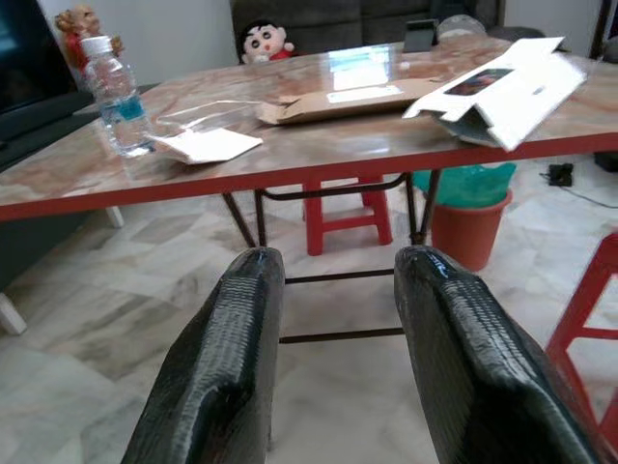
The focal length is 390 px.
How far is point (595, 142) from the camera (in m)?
0.373
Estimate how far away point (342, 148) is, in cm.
42.1
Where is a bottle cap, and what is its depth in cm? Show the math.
Location: (95, 45)
Edges: (82, 49), (110, 42)
Size in pixels = √((110 − 82)² + (49 − 42)²) = 29 px
True size ≈ 3.1 cm
Distance = focal length × true size / size in pixels = 390 × 3.1 / 29 = 41.7 cm
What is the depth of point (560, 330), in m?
0.895
